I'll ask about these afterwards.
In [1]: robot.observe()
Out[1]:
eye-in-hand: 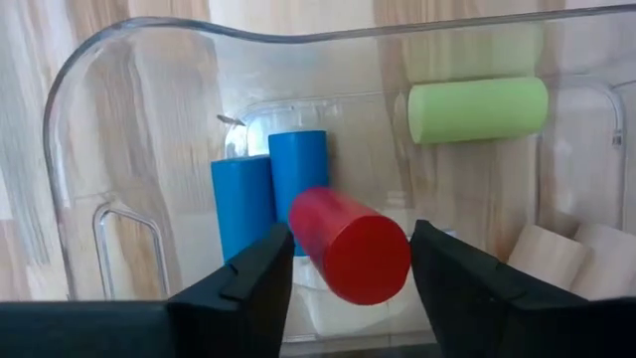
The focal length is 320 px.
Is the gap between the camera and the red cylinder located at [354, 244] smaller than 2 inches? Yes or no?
No
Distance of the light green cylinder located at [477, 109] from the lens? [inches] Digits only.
5.9
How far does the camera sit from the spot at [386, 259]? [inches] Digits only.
3.8
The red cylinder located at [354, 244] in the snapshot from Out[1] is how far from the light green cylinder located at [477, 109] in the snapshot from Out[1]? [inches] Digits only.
4.0
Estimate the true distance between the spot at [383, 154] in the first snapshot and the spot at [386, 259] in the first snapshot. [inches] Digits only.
3.8
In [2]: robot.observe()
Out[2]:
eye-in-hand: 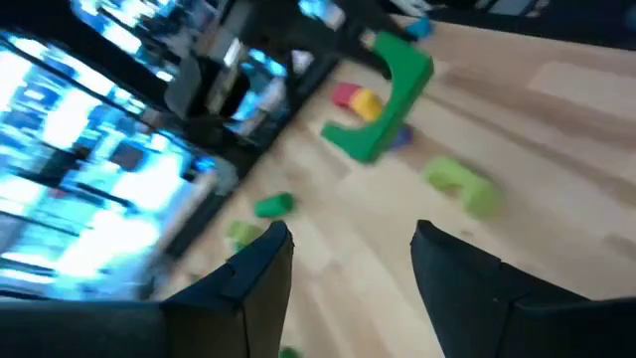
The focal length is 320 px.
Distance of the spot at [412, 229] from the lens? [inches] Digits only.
12.7
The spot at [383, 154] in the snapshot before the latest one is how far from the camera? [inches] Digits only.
7.2
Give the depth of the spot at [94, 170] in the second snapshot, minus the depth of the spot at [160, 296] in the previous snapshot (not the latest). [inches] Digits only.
135.2
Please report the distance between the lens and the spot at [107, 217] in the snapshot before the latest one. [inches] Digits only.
7.4
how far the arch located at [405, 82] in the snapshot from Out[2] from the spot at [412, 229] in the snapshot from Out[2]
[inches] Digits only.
7.9
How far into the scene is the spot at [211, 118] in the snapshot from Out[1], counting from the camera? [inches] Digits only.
7.1
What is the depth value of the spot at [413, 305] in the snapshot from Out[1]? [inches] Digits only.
7.7
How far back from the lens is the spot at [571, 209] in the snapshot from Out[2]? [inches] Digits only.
9.3
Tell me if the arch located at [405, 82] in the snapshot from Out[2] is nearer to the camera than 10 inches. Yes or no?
Yes
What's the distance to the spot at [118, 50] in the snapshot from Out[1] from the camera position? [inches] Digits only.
6.9
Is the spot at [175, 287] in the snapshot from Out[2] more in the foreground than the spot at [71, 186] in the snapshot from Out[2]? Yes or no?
Yes
